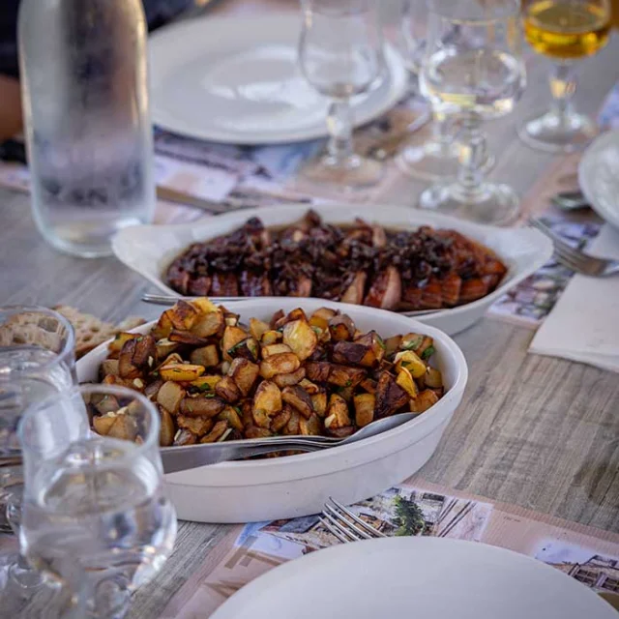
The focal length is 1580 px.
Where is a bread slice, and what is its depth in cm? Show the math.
Location: (94, 328)
Endpoints: (54, 309), (142, 324)
Span in the image = sqrt((142 - 54)^2 + (324 - 309)^2) = 89 px
Physical span: about 6.4 cm
Depth = focal length * physical span / span in the image = 1580 * 6.4 / 89 = 113.6 cm
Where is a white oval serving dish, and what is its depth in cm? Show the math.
Location: (453, 320)
Endpoints: (116, 235), (549, 258)
Span in the image = sqrt((549 - 116)^2 + (258 - 235)^2) = 434 px
Physical span: about 32.5 cm
Depth = focal length * physical span / span in the image = 1580 * 32.5 / 434 = 118.3 cm
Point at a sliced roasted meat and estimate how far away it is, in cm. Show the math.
Location: (339, 263)
Endpoints: (174, 260), (505, 269)
Span in the image = sqrt((505 - 174)^2 + (269 - 260)^2) = 331 px
Physical span: about 24.1 cm
Depth = focal length * physical span / span in the image = 1580 * 24.1 / 331 = 115.0 cm
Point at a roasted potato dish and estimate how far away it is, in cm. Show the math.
Location: (267, 373)
Endpoints: (102, 376), (441, 376)
Span in the image = 441 - 102 = 339 px
Physical span: about 21.4 cm
Depth = focal length * physical span / span in the image = 1580 * 21.4 / 339 = 99.7 cm
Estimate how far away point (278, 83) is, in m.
1.534
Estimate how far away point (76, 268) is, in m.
1.255
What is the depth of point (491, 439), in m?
1.051
